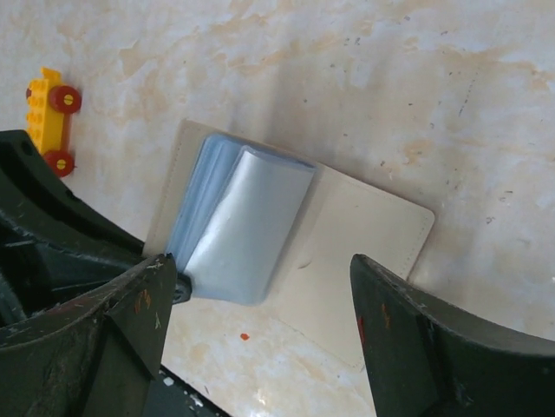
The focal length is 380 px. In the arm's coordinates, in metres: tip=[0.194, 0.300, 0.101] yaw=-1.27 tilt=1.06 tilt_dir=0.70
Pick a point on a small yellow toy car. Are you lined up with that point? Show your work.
Small yellow toy car: at (54, 97)
Going straight down, the gripper lands at: (347, 254)
Gap right in the image ≈ -0.281 m
Gap up in the image ≈ 0.142 m
Image right, in the arm's axes = (cos(yaw), sin(yaw)) = (cos(-1.27), sin(-1.27)) = (0.296, -0.955)
Image up, in the arm's axes = (-sin(yaw), cos(yaw)) = (0.955, 0.296)
Move = gap right * image right + gap up * image up = -0.281 * (0.296, -0.955) + 0.142 * (0.955, 0.296) = (0.052, 0.310) m
Target = tip + move = (0.194, 0.300) + (0.052, 0.310) = (0.246, 0.610) m
Distance to move = sqrt(0.052^2 + 0.310^2) = 0.314 m
Lined up (within 0.02 m)? 0.314 >= 0.02, so no
